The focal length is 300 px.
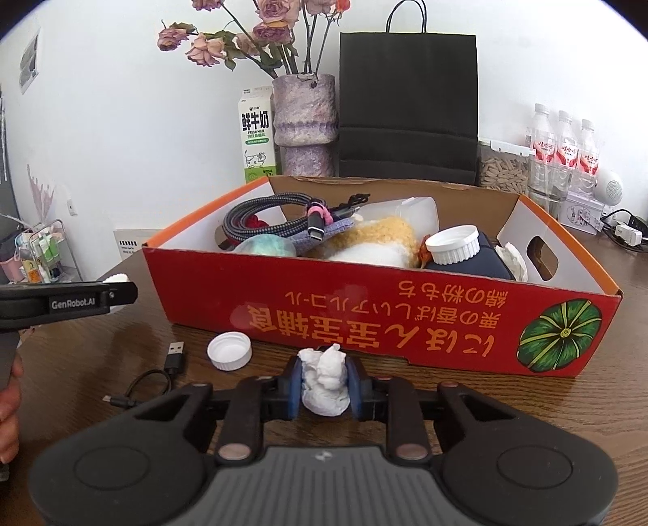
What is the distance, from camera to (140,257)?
362mm

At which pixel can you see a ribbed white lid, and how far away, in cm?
[452,244], 19.4 cm

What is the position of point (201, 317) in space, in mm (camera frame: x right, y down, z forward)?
(-92, 19, 212)

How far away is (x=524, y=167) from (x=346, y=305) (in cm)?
49.7

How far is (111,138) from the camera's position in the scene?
0.787m

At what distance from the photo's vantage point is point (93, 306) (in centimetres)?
14.5

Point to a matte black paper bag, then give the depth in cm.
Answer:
(407, 105), 44.4 cm

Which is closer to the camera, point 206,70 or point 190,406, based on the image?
point 190,406

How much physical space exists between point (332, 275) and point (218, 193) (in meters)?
0.750

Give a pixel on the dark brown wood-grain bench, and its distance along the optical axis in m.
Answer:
[101,332], 0.225 m

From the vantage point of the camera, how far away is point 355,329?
0.177m

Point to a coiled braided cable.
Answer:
[259, 221]

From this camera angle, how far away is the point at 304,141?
525 millimetres

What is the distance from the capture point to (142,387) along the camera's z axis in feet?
0.571

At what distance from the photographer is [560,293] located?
0.125 meters

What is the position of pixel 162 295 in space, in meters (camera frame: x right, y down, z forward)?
(-0.127, 0.003, 0.212)

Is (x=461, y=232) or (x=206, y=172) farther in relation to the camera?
(x=206, y=172)

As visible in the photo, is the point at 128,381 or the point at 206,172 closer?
the point at 128,381

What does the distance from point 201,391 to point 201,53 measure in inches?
22.47

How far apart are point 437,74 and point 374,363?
498 mm

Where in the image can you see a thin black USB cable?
[162, 372]

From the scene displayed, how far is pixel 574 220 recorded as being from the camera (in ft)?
1.348

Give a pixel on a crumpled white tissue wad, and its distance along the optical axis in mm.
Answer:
(326, 382), 129 mm
